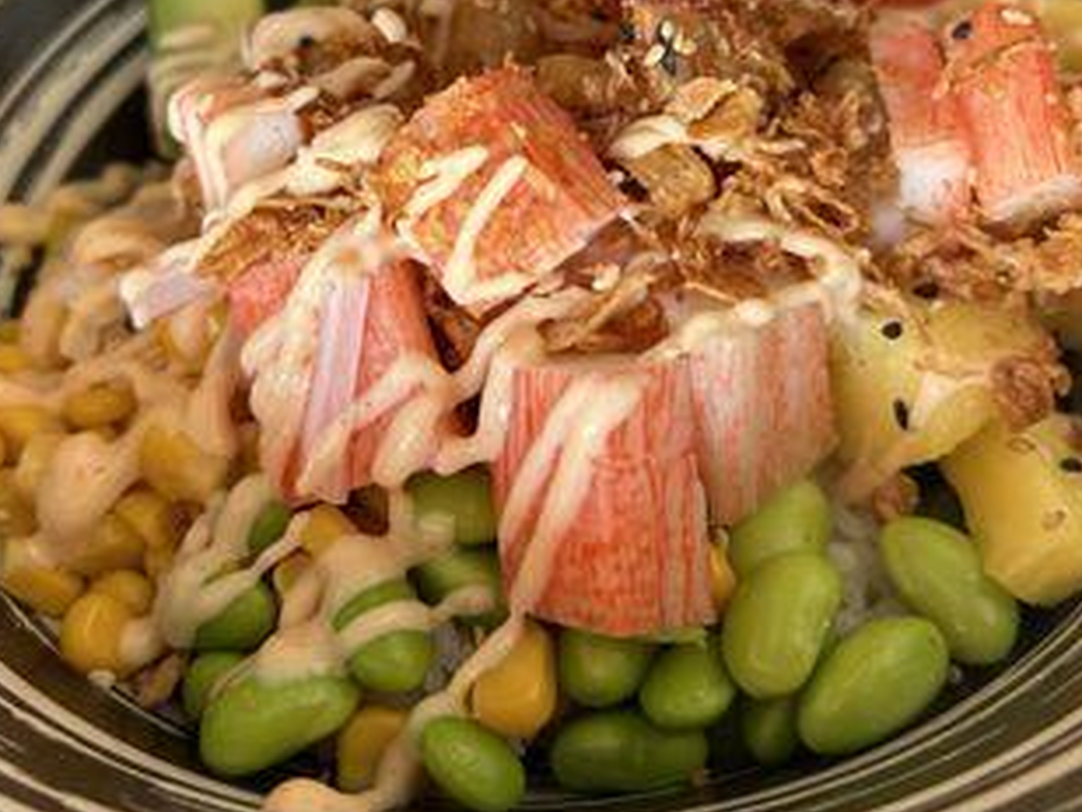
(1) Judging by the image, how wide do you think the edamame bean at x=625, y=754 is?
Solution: 0.3 in
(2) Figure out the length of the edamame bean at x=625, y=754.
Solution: 0.6 in
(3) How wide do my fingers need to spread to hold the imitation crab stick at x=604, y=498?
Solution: 0.8 in
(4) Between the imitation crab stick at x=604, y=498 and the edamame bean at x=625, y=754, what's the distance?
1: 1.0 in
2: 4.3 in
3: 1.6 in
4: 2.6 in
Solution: 1: 1.0 in
